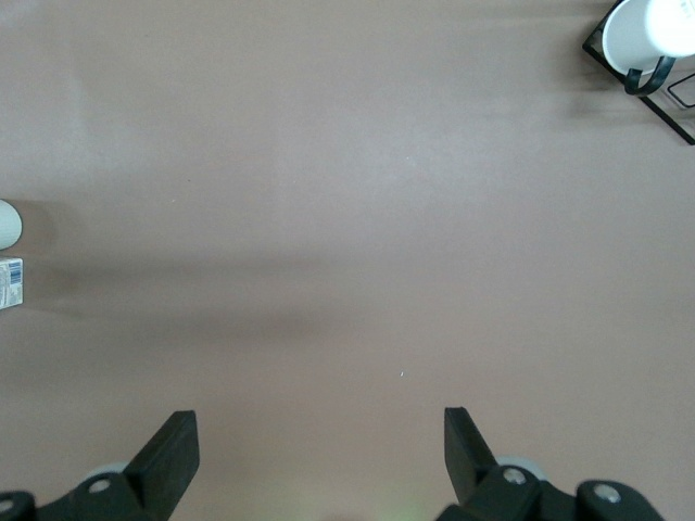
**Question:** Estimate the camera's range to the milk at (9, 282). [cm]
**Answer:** The milk at (9, 282) sits about 62.4 cm away.

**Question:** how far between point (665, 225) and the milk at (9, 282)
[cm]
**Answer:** I'd say 99.0 cm.

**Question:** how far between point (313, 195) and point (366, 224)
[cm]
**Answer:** 9.0 cm or so.

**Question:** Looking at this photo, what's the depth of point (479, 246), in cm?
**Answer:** 63.5 cm from the camera.

